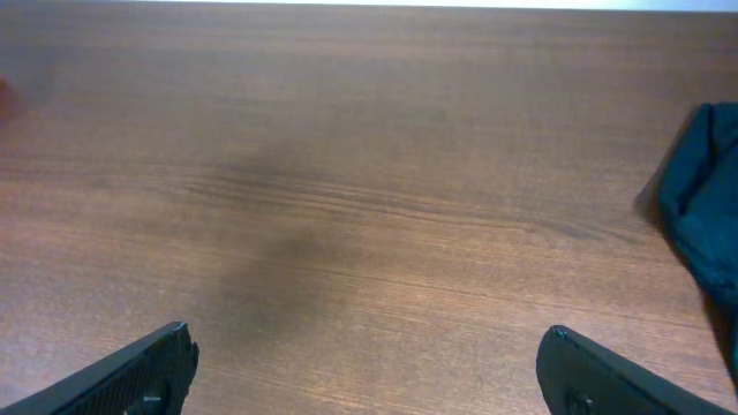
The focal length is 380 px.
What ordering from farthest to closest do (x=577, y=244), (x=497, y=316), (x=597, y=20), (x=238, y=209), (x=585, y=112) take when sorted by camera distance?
(x=597, y=20) > (x=585, y=112) > (x=238, y=209) > (x=577, y=244) > (x=497, y=316)

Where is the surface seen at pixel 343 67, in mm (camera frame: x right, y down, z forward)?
(-33, -201, 540)

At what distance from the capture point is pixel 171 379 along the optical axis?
8.5 centimetres

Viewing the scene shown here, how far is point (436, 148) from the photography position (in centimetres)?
43.8

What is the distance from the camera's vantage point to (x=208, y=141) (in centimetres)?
47.2

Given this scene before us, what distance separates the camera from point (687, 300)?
31.7 cm

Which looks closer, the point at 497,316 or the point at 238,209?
the point at 497,316

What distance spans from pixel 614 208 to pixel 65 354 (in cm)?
53.5

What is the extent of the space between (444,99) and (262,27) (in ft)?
1.13

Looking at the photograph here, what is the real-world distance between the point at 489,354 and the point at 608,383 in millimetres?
257

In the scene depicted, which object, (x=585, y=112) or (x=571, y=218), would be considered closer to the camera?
(x=571, y=218)

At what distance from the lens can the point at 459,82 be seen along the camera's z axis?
504 millimetres

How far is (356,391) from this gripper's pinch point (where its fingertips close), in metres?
0.23

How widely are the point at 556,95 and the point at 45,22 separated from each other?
0.88 meters

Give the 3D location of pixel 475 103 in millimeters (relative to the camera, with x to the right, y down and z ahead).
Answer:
(141, -132, 479)

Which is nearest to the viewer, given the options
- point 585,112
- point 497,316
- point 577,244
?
point 497,316

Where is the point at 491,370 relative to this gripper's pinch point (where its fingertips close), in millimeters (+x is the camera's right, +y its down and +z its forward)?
(101, 96, 202)

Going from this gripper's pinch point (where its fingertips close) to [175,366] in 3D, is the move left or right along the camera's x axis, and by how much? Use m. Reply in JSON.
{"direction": "left", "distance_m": 0.044}

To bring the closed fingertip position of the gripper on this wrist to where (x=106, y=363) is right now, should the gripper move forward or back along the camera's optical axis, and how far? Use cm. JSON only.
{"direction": "back", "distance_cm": 2.6}

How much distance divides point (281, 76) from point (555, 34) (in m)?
0.41

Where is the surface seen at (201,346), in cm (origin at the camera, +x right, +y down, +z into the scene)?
(-14.3, 12.2, 32.4)

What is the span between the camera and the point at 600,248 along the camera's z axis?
35.1cm

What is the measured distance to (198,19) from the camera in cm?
65.2

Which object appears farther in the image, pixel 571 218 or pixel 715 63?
pixel 715 63

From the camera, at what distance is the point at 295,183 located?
1.382 ft

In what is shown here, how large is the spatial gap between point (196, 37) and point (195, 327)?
0.50m

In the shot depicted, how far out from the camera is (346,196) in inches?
16.00
